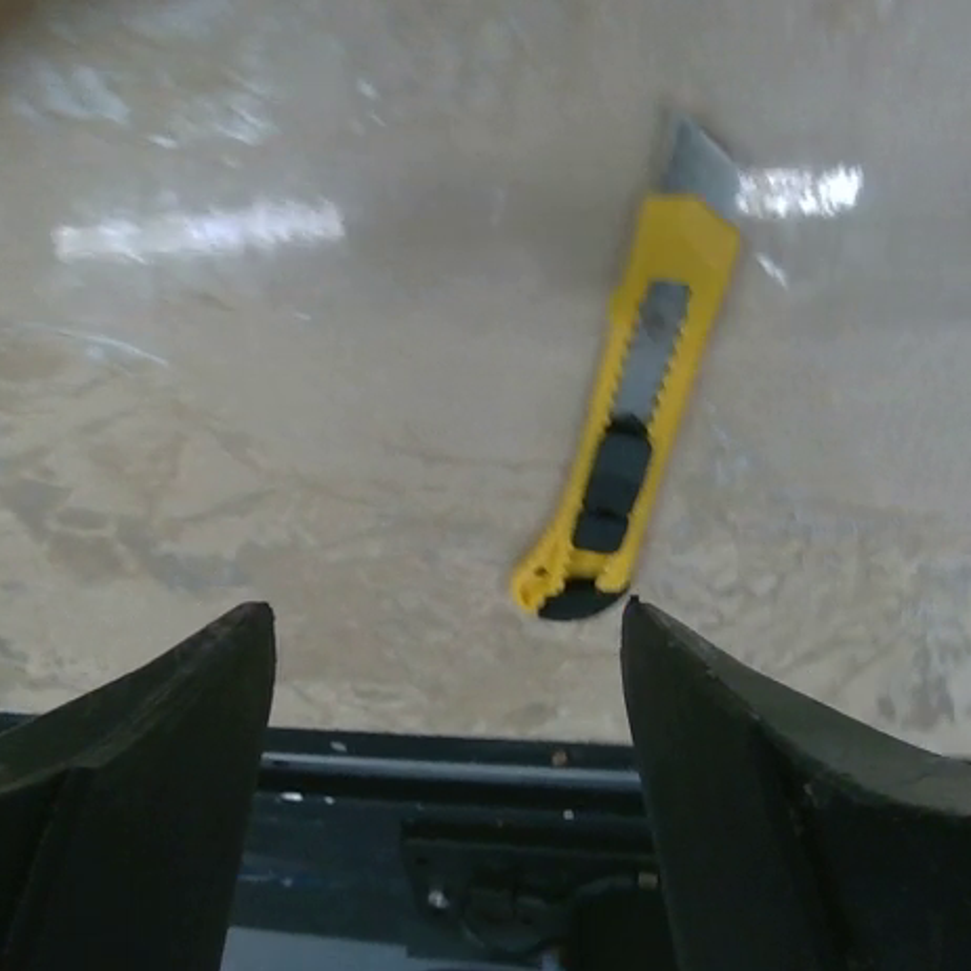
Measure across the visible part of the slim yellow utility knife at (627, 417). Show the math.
Actual span ≈ 13.4 cm
Opposite edges: (558, 618), (720, 149)
Apparent span = √((720 - 558)² + (618 - 149)²) = 496 px
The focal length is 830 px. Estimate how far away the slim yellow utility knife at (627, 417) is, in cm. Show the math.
Depth = focal length · actual span / apparent span = 830 · 13.4 / 496 = 22.4 cm
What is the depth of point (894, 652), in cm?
25.1
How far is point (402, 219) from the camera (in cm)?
19.4
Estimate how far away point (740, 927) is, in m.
0.09
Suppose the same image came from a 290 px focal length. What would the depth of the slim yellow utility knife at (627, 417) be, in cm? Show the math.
Depth = focal length · actual span / apparent span = 290 · 13.4 / 496 = 7.8 cm
